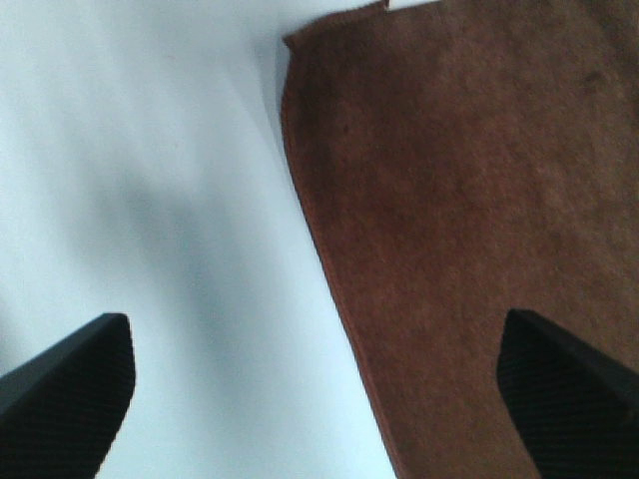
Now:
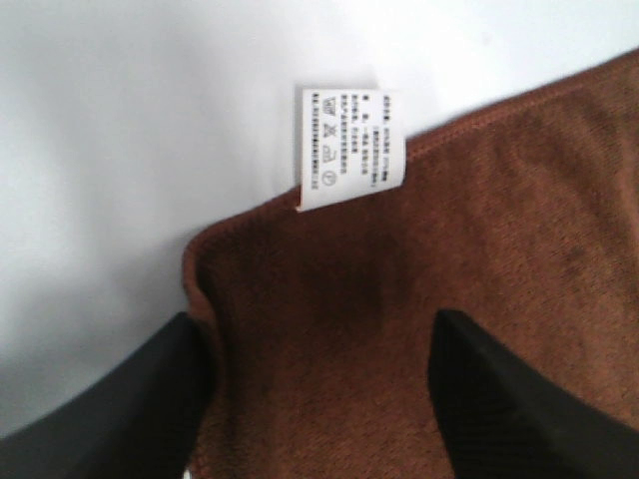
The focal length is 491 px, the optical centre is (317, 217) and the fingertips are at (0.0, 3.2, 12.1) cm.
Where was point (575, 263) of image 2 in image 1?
[593, 84]
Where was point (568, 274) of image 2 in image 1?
[586, 92]
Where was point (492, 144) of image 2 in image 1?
out of view
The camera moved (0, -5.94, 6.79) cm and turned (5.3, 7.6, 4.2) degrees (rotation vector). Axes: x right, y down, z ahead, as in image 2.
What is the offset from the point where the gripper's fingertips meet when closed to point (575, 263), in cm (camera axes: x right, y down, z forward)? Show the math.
Match in image 1: (593, 84)
Lens distortion: small
Corrected for the turn = (593, 84) rotated by (-5.3, -7.6, -4.2) degrees = (500, 122)
Parallax in y = 122 - 263 = -141 px
Pixels from centre = 122 - 217 = -95 px
Depth = (focal length * move down - pixels from centre * move ahead) / parallax = (491 * (-5.94) - (-95) * 6.79) / (-141) = (-2916.54 - (-645.05)) / (-141) = -2271.49 / (-141) = 16.1 cm
Right of the camera = (x - centre x) * depth / focal length = (575 - 317) * 16.1 / 491 = 8.5 cm
Down from the camera = (y - centre y) * depth / focal length = (263 - 217) * 16.1 / 491 = 1.5 cm
From the fingertips = (right, down, depth) - fingertips = (8.5, 1.5, 16.1) - (0.0, 3.2, 12.1) = (8.5, -1.7, 4.0) cm
Is that point where the fingertips would close? no
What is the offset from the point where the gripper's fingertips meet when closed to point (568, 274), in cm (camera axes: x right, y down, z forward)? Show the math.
Match in image 1: (586, 92)
Lens distortion: small
Corrected for the turn = (586, 92) rotated by (-5.3, -7.6, -4.2) degrees = (495, 130)
Parallax in y = 130 - 274 = -144 px
Pixels from centre = 130 - 217 = -87 px
Depth = (focal length * move down - pixels from centre * move ahead) / parallax = (491 * (-5.94) - (-87) * 6.79) / (-144) = (-2916.54 - (-590.73)) / (-144) = -2325.81 / (-144) = 16.2 cm
Right of the camera = (x - centre x) * depth / focal length = (568 - 317) * 16.2 / 491 = 8.3 cm
Down from the camera = (y - centre y) * depth / focal length = (274 - 217) * 16.2 / 491 = 1.9 cm
From the fingertips = (right, down, depth) - fingertips = (8.3, 1.9, 16.2) - (0.0, 3.2, 12.1) = (8.3, -1.3, 4.1) cm
Is that point where the fingertips would close? no
